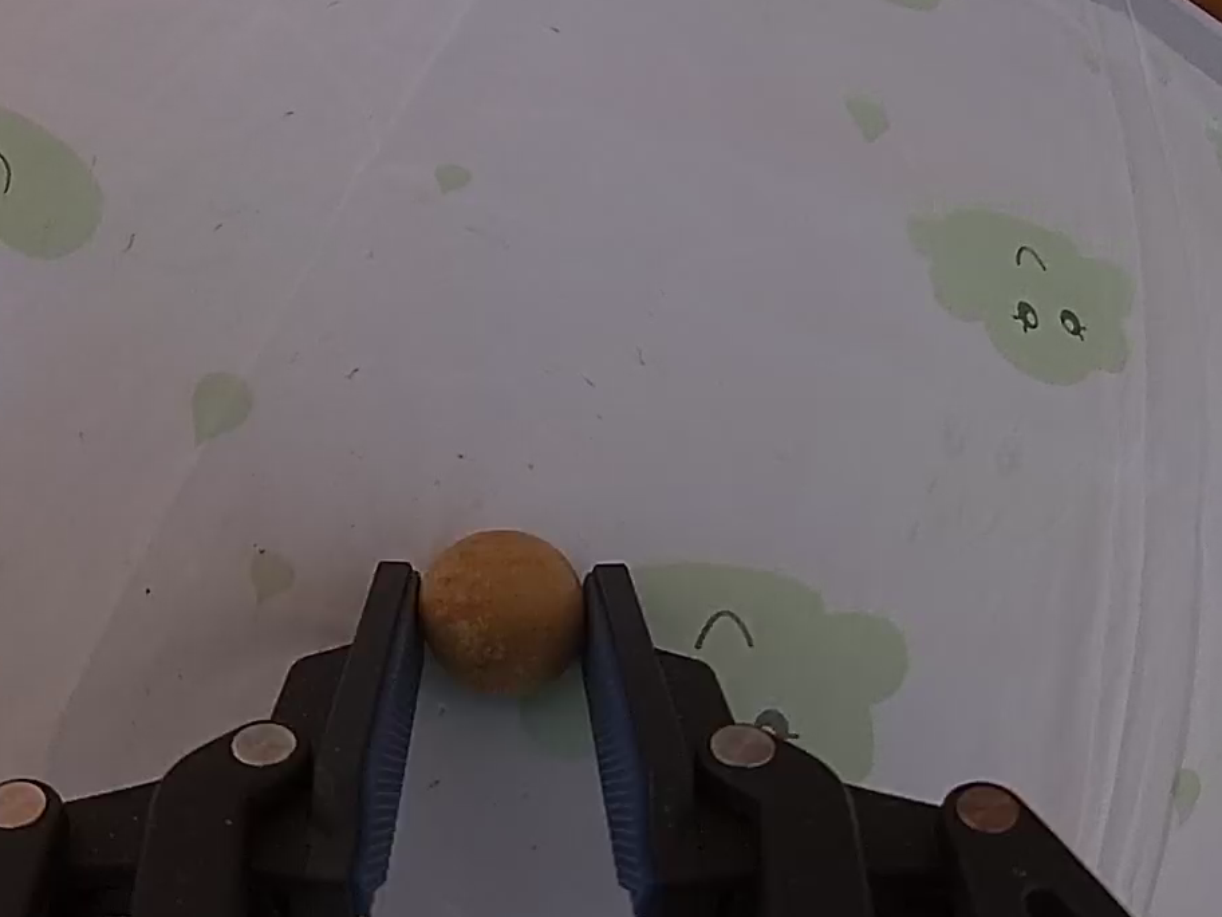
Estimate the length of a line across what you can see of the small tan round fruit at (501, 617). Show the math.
Actual size ≈ 2.4 cm
Endpoints: (501, 530), (501, 695)
Apparent size = 695 − 530 = 165 px
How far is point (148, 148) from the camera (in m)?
0.16
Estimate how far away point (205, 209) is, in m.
0.15
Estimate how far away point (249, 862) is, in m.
0.06
